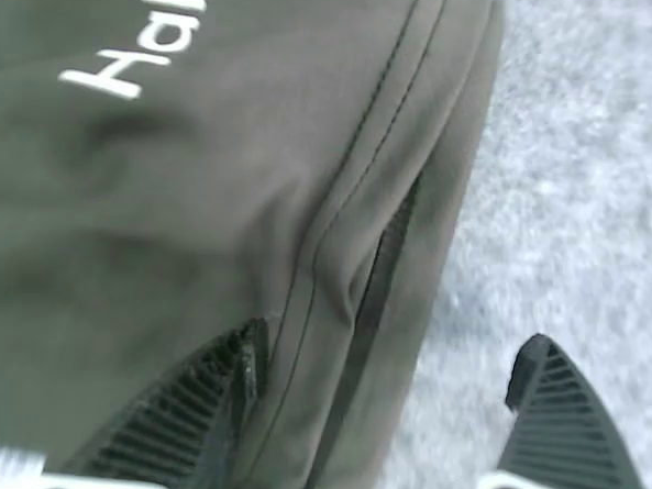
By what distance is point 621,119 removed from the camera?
149 millimetres

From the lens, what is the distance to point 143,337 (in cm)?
12.2

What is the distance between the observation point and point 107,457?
0.081m

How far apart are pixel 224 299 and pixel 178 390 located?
0.031m

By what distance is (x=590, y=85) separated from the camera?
0.495ft

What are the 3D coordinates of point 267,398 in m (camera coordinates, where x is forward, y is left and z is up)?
(0.120, 0.014, -0.037)

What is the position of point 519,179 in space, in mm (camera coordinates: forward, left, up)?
(150, -58, 20)

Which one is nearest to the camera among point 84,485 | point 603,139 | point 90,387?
point 84,485

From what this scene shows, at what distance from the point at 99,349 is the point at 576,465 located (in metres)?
0.105

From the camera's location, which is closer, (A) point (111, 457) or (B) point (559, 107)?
(A) point (111, 457)

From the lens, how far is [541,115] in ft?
0.496

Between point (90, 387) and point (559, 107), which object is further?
point (559, 107)

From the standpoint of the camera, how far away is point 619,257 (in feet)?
0.477

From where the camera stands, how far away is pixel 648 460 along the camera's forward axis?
0.453ft

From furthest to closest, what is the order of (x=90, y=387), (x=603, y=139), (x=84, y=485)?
(x=603, y=139), (x=90, y=387), (x=84, y=485)

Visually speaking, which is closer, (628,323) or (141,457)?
(141,457)

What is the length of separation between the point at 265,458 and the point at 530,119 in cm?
12.2

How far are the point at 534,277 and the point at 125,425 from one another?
11.6 centimetres

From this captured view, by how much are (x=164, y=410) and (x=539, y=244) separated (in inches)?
4.45

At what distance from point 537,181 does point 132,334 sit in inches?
4.78

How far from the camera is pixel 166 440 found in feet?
0.286

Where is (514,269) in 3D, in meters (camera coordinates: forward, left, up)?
(0.147, -0.056, -0.008)

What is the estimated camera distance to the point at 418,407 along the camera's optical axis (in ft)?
0.473
